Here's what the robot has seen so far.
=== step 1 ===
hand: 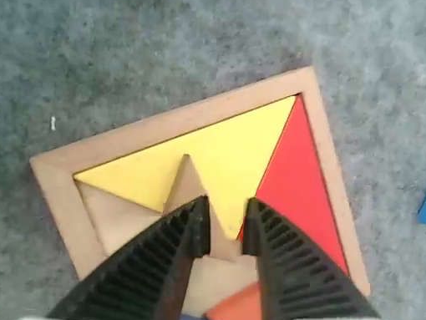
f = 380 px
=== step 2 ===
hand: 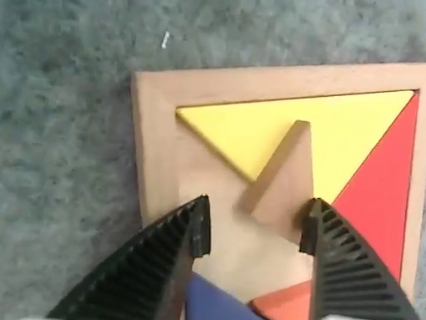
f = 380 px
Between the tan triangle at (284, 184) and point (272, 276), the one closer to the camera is the tan triangle at (284, 184).
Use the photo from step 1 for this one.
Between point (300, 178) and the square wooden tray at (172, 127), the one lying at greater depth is point (300, 178).
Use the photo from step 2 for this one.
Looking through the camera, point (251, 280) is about 0.15 m away.
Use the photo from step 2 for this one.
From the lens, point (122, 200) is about 0.12 m away.
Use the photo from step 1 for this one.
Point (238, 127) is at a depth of 0.16 m.
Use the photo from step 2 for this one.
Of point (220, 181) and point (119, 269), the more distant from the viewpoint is point (220, 181).
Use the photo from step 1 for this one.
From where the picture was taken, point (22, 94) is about 0.14 m away.
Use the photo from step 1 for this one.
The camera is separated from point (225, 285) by 0.17 m.
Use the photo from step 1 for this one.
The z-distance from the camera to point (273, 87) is 0.17 m.
